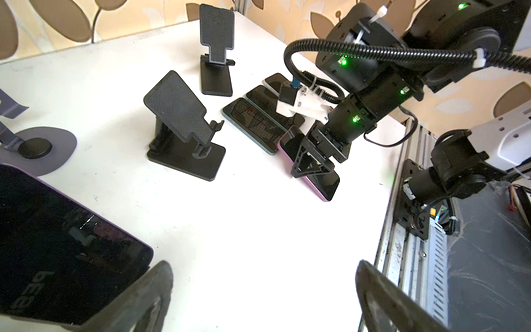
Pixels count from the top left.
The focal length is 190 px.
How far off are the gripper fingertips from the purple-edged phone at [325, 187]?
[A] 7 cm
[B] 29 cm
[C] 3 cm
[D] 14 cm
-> B
